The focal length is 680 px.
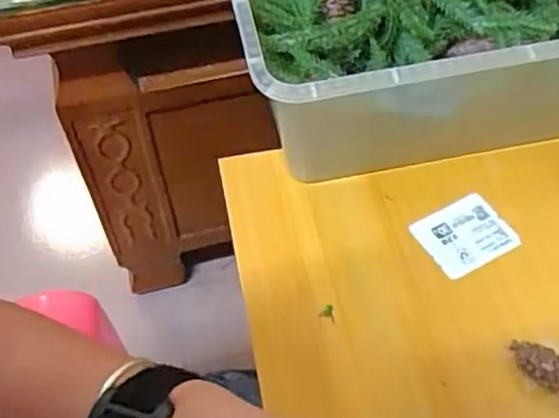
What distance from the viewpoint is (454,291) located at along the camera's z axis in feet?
1.417

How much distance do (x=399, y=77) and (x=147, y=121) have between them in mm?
453

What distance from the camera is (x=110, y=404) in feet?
0.871

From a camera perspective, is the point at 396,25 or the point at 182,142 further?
the point at 182,142

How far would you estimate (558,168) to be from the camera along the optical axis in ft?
1.621

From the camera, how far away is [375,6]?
0.404 meters

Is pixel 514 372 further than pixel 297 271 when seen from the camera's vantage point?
No

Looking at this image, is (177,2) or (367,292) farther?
(177,2)

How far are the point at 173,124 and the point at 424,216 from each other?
1.269ft

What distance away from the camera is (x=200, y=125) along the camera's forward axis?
2.543 feet

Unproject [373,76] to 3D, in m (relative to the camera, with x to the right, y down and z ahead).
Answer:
(0.050, -0.070, 0.358)

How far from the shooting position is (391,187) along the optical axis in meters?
0.485

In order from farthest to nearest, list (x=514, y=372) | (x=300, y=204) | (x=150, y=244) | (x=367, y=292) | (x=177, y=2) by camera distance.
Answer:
(x=150, y=244), (x=177, y=2), (x=300, y=204), (x=367, y=292), (x=514, y=372)

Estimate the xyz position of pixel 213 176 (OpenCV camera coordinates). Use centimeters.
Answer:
(-8.1, -4.0, 83.4)

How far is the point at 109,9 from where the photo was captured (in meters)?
0.607

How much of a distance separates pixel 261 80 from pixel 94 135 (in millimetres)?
445

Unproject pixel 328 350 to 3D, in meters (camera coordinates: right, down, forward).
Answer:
(0.030, 0.086, 0.411)

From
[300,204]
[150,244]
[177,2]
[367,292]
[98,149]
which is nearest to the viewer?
[367,292]

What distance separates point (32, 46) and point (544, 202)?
45.9 cm

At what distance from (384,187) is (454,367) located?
14.1cm

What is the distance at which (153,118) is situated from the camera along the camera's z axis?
2.482 ft

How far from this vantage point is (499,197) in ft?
1.565

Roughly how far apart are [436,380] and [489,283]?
0.257 feet
